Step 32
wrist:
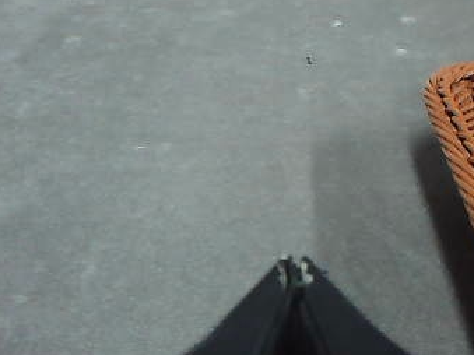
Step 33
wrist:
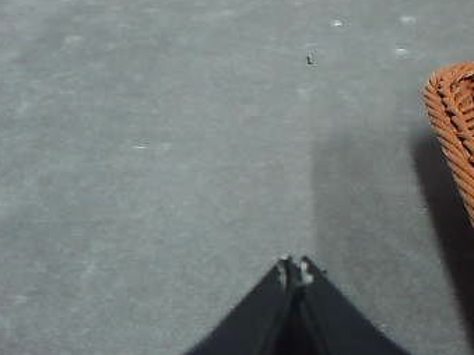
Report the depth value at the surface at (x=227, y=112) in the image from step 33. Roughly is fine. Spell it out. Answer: forty-five centimetres
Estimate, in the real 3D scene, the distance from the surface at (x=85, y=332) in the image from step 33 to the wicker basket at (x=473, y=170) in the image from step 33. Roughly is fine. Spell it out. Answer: eighteen centimetres
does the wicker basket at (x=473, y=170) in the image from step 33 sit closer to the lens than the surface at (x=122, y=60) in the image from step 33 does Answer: yes
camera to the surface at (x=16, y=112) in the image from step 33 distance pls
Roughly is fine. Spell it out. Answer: forty-seven centimetres
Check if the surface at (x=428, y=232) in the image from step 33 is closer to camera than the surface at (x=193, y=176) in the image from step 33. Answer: yes
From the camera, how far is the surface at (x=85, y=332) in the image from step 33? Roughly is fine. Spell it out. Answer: twenty-nine centimetres
